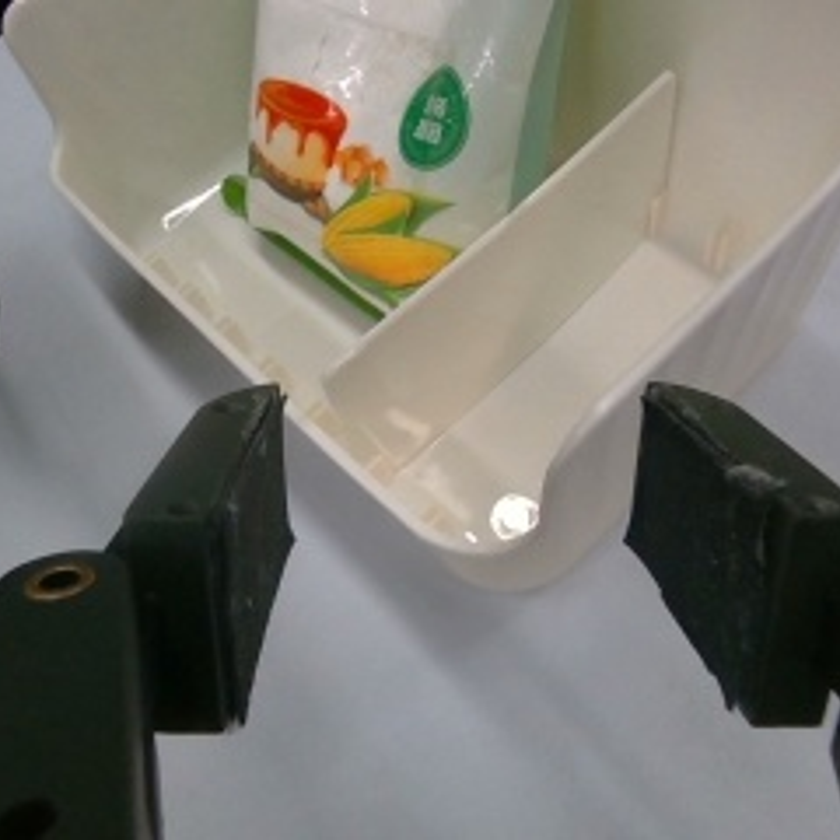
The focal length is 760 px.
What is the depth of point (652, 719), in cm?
17.8
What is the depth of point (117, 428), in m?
0.27
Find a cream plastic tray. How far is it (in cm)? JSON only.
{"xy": [736, 99], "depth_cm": 19.3}
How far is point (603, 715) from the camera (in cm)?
18.1
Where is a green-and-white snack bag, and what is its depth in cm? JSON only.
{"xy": [400, 96], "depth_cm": 21.5}
